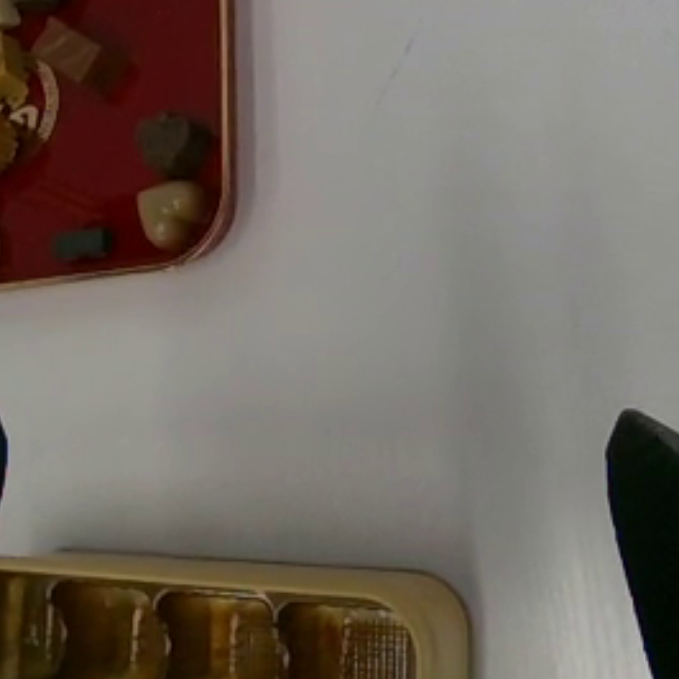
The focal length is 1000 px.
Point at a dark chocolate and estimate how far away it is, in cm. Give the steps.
Location: (172, 141)
Opposite edges: (137, 127), (203, 160)
Apparent size = sqrt((203 - 137)^2 + (160 - 127)^2) = 74 px
Real size ≈ 3.0 cm
Depth = focal length * real size / apparent size = 1000 * 3.0 / 74 = 40.5 cm
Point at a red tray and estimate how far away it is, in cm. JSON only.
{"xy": [167, 21], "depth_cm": 41.5}
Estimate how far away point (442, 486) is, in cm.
34.5
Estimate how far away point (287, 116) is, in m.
0.39
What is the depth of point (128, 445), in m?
0.40
